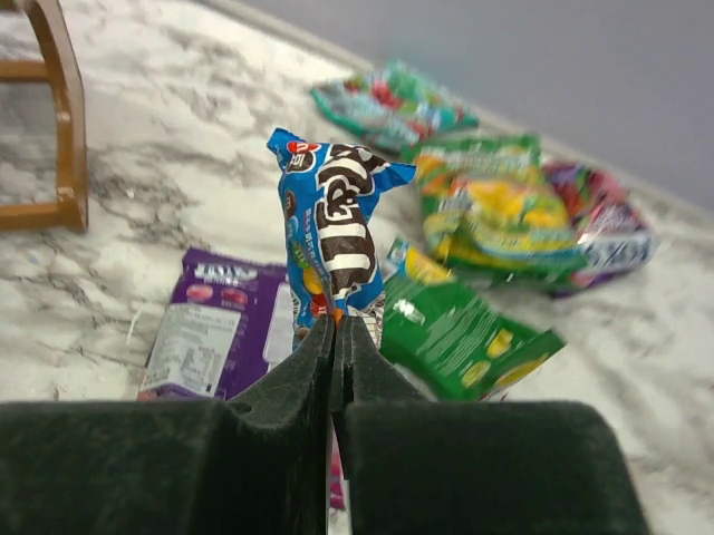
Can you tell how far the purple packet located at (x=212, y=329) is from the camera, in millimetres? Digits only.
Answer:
274
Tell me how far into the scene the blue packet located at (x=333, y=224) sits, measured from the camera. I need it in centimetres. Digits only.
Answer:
14.9
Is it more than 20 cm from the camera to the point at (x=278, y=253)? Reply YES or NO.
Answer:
YES
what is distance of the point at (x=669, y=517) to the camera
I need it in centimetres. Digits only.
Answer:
30.5
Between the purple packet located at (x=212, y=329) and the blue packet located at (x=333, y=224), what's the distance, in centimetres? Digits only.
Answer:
16.0
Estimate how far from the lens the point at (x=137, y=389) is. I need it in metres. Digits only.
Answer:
0.271
